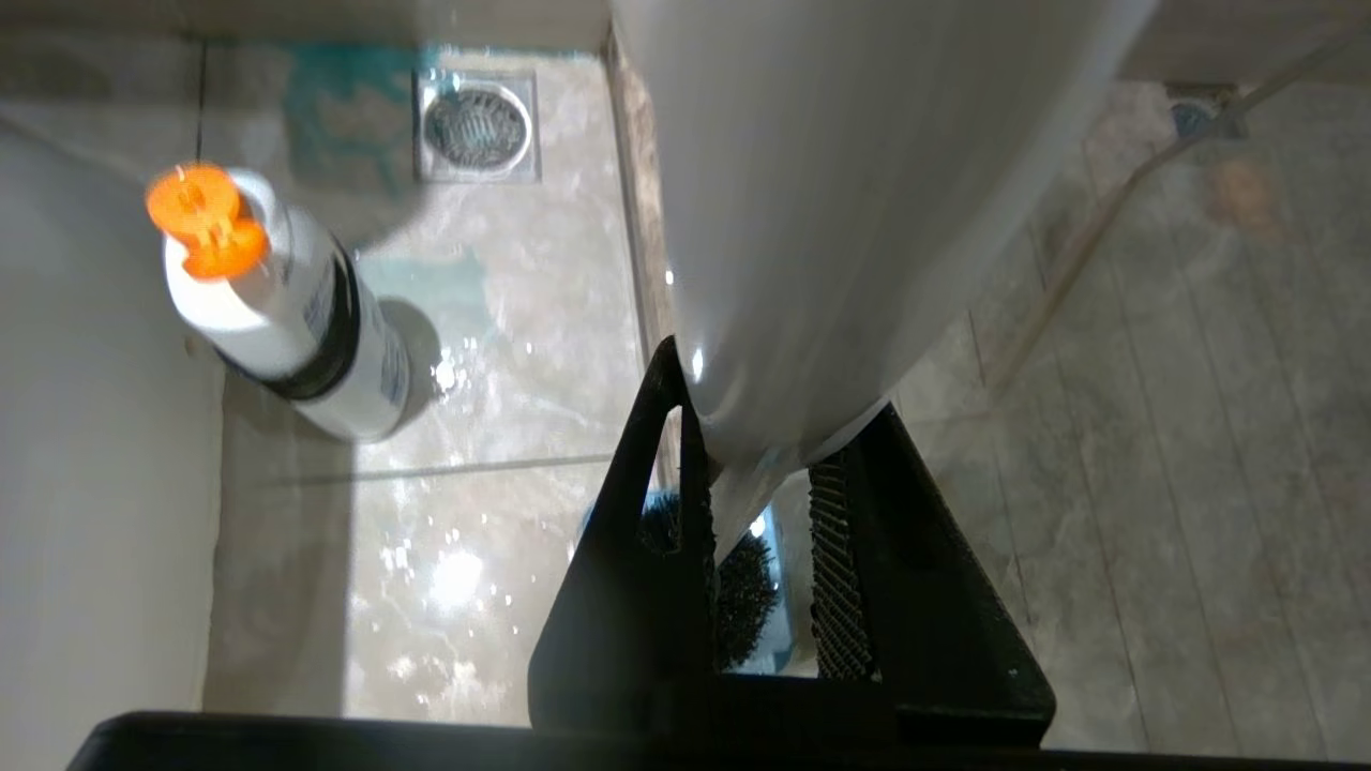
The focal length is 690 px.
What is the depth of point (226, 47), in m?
0.552
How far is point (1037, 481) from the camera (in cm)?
58.5
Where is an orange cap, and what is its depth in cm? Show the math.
Position in the image: (193, 196)
Opposite edges: (178, 240), (240, 199)
Apparent span = sqrt((240 - 178)^2 + (240 - 199)^2) = 74 px
Physical span: about 2.6 cm
Distance from the camera = focal length * physical span / apparent span = 690 * 2.6 / 74 = 24.2 cm
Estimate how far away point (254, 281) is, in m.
0.281
